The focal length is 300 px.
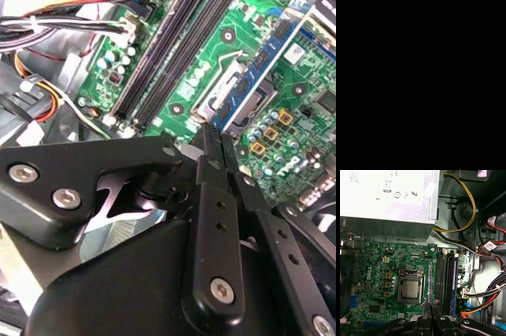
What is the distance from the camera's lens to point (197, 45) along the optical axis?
0.237 metres

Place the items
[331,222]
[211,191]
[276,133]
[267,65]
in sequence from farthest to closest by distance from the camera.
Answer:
[276,133]
[331,222]
[267,65]
[211,191]

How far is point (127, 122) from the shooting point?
10.91 inches

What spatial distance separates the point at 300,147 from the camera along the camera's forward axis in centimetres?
27.6

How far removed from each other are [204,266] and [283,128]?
229mm

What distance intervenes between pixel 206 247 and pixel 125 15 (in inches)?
8.43

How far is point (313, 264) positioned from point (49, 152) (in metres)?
0.095

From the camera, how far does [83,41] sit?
10.33 inches

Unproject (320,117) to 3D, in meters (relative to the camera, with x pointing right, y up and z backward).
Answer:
(0.136, 0.045, -0.258)

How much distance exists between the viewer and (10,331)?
8.24 inches

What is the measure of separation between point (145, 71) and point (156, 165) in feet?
0.536

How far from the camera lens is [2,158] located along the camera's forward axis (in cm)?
7.7

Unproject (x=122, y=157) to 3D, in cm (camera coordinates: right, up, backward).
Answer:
(-1.5, 0.4, -10.1)

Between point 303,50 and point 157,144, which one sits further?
point 303,50

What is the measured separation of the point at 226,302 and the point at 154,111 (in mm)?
223

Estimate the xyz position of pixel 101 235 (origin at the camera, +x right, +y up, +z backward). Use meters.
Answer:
(-0.071, -0.072, -0.333)

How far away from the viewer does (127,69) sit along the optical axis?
0.826 ft

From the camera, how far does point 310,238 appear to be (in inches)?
4.25

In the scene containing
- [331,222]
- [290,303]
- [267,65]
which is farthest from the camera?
[331,222]

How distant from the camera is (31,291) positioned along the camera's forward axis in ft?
0.228

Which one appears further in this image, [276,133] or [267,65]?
[276,133]

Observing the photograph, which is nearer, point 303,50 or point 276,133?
point 303,50

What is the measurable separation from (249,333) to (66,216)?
49 mm
